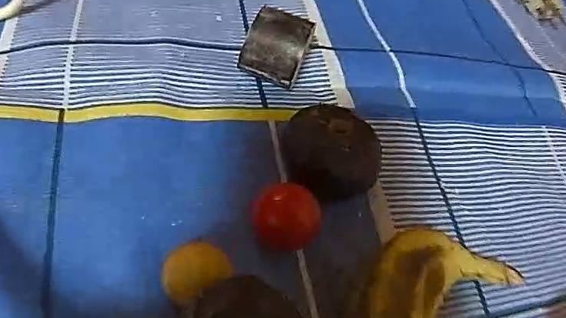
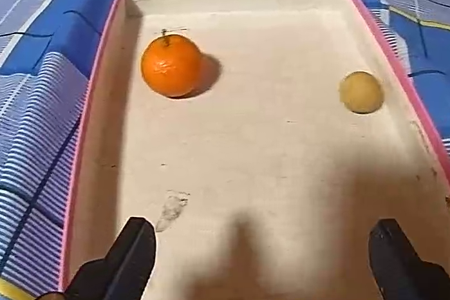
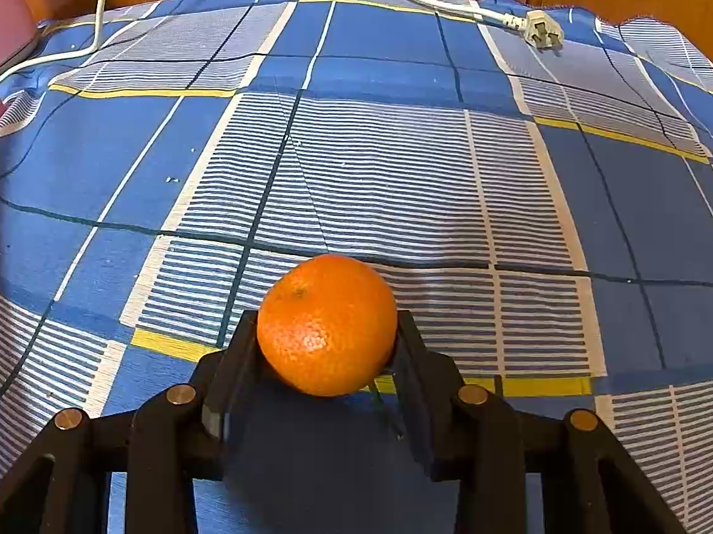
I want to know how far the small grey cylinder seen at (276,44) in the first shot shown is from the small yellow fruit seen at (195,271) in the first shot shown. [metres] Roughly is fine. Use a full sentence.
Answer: The vector from the small grey cylinder seen at (276,44) in the first shot shown to the small yellow fruit seen at (195,271) in the first shot shown has a length of 0.11m.
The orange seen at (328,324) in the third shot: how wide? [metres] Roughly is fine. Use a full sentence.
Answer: The width across the orange seen at (328,324) in the third shot works out to 0.04m.
